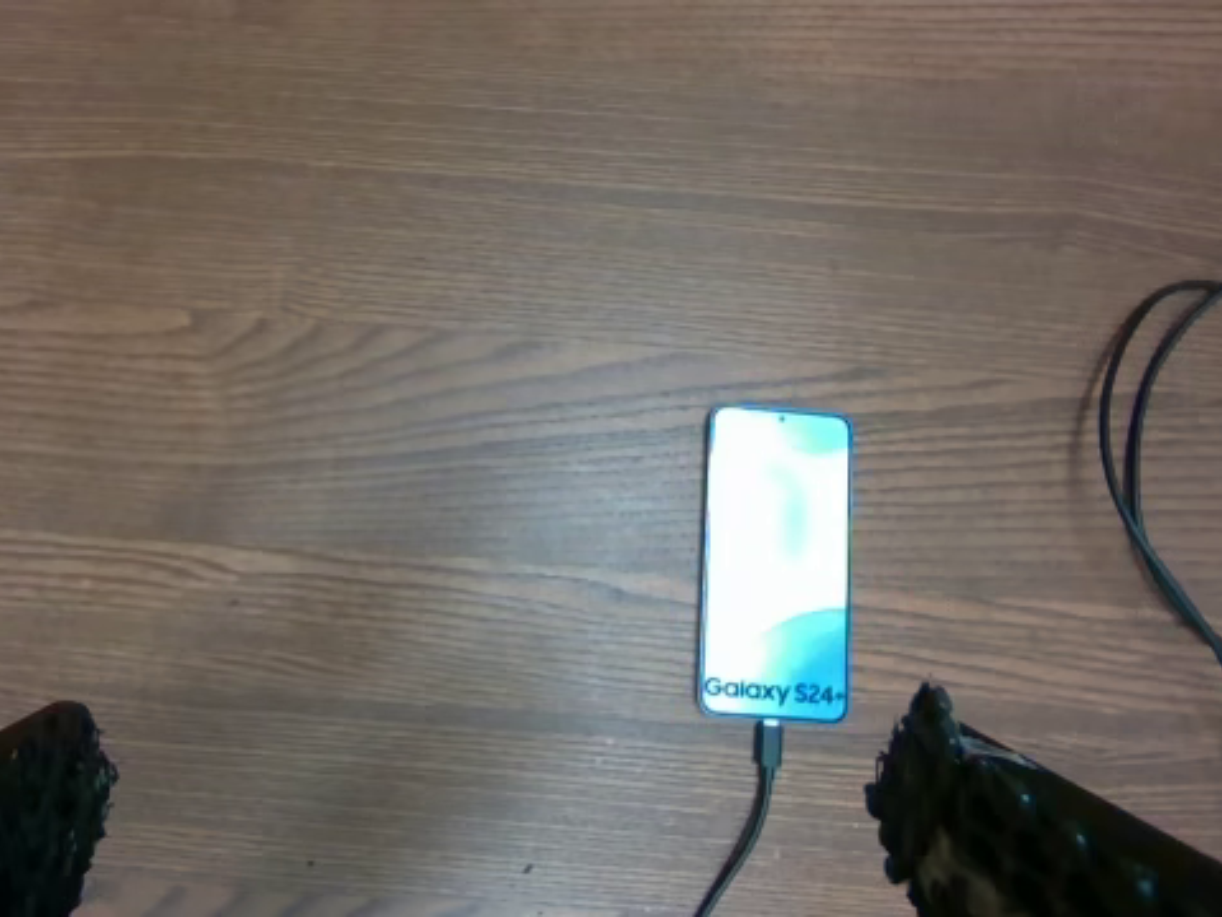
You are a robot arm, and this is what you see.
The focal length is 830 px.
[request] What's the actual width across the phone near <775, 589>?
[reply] 7.5 centimeters.
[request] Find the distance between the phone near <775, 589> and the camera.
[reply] 42.1 centimeters.
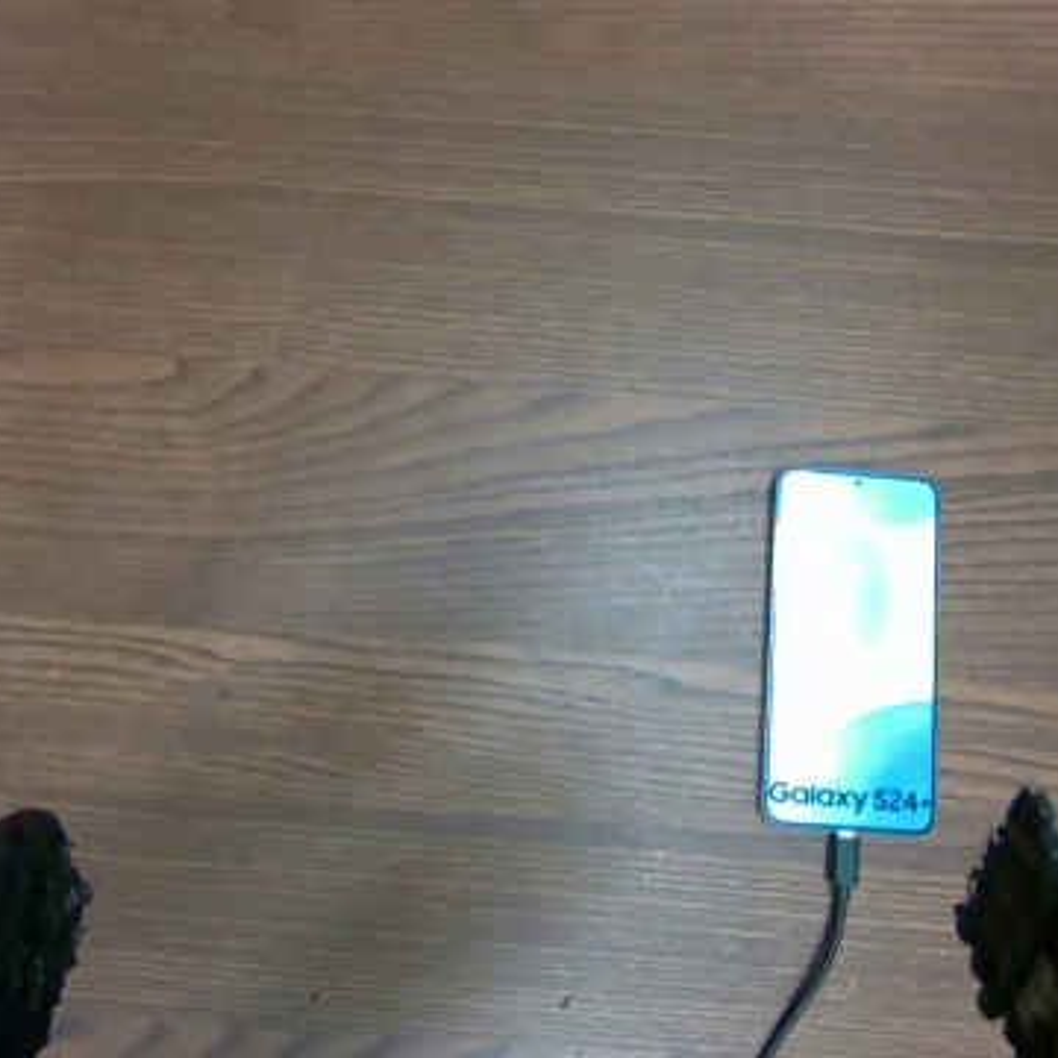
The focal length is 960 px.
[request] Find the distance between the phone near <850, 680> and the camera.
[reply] 42.0 centimeters.
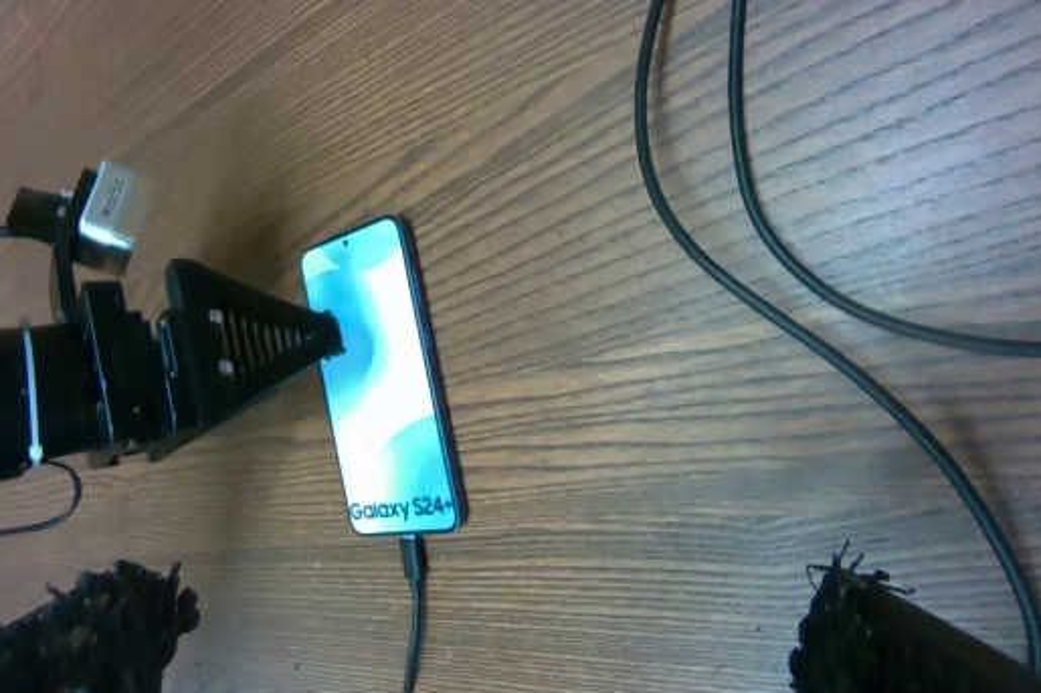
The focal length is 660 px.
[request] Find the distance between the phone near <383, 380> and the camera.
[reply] 33.4 centimeters.
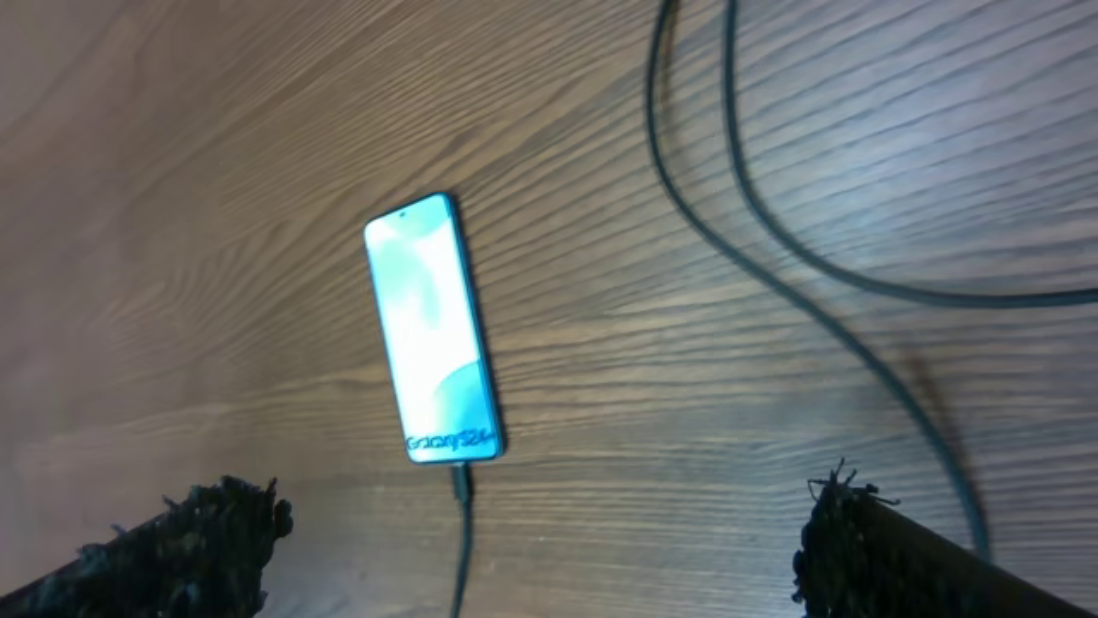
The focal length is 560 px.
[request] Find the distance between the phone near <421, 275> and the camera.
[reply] 33.6 centimeters.
